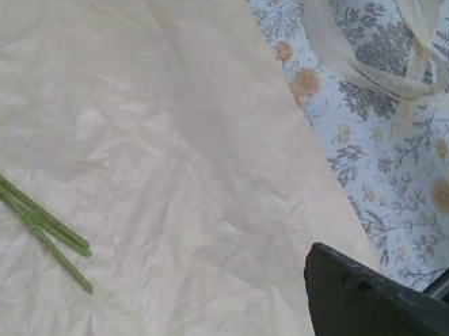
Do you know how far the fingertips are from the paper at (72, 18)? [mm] 340
